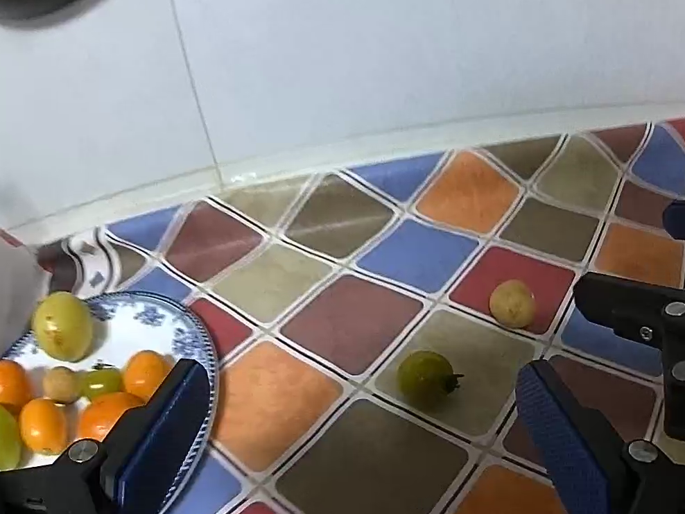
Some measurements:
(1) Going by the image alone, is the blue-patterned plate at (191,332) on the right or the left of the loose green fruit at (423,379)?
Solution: Left
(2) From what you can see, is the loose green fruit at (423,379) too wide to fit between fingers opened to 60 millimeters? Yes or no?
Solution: No
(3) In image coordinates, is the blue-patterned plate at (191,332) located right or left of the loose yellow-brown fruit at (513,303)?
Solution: Left
